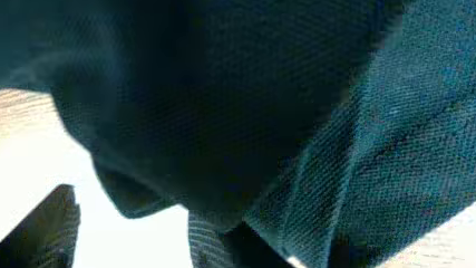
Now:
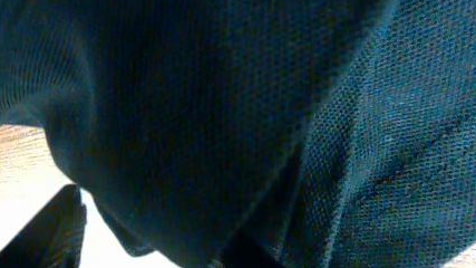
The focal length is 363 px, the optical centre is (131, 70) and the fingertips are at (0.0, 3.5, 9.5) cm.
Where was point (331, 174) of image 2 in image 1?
[340, 143]
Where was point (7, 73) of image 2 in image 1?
[21, 32]
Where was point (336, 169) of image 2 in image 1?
[344, 138]
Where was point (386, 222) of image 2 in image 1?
[384, 190]
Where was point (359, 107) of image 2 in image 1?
[369, 79]
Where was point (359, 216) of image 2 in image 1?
[358, 184]
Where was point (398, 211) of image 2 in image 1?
[397, 180]
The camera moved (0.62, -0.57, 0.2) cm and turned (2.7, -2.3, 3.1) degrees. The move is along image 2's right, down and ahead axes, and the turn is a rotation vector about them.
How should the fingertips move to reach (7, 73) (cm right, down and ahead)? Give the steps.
In image 1: (21, 32)
Lens distortion: small
Corrected for the turn = (21, 32) rotated by (-2.7, 2.3, -3.1) degrees = (36, 55)
Disparity in x = 36 - 7 = 29 px
Pixels from centre = 36 - 131 = -95 px
Depth = (focal length * move right - pixels from centre * move ahead) / disparity = (363 * 0.62 - (-95) * 0.2) / 29 = (225.06 - (-19)) / 29 = 244.06 / 29 = 8.4 cm
Right of the camera = (x - centre x) * depth / focal length = (7 - 131) * 8.4 / 363 = -2.9 cm
Down from the camera = (y - centre y) * depth / focal length = (73 - 70) * 8.4 / 363 = 0.1 cm
Offset = (right, down, depth) - fingertips = (-2.9, 0.1, 8.4) - (0.0, 3.5, 9.5) = (-2.9, -3.4, -1.1) cm
Between the fingers? no
